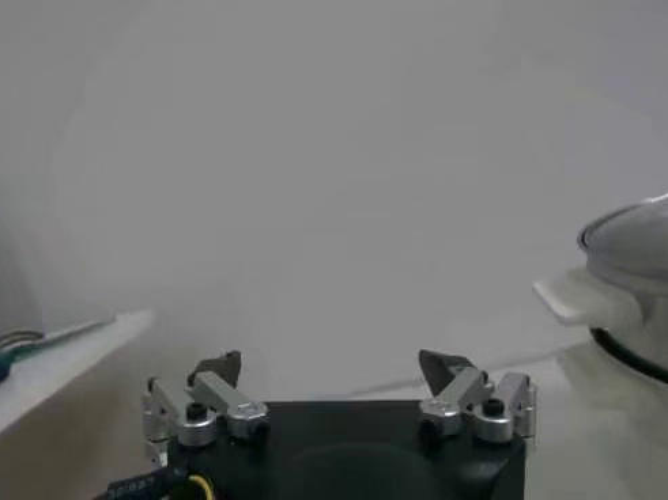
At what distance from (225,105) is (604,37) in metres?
0.499

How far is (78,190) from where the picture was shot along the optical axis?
0.680 metres

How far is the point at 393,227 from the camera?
2.085 feet

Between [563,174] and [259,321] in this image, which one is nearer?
[563,174]

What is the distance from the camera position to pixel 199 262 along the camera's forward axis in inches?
26.56

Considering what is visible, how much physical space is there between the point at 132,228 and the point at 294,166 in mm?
275

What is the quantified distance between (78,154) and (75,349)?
1.125ft

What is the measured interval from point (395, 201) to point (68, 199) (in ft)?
1.672

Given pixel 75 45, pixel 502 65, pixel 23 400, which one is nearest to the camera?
pixel 23 400

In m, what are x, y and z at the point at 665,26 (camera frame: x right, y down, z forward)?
(0.397, -0.268, 0.559)

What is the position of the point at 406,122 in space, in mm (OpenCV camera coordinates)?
(97, -172, 613)

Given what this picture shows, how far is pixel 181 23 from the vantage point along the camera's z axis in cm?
62.5

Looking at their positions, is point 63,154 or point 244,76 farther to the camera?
point 63,154

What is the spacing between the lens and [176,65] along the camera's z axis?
0.635 m

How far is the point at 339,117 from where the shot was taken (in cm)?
62.1

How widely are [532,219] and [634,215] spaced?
212mm

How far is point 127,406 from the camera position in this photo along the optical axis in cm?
72.5

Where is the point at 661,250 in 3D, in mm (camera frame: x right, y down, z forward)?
(283, 1, 401)

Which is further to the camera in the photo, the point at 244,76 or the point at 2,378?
the point at 244,76

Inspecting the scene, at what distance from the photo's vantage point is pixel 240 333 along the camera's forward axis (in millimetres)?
684

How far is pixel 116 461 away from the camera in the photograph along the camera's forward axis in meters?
0.742

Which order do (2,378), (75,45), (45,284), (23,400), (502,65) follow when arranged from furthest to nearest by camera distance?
(45,284), (75,45), (502,65), (2,378), (23,400)

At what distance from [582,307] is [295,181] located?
42.9 centimetres
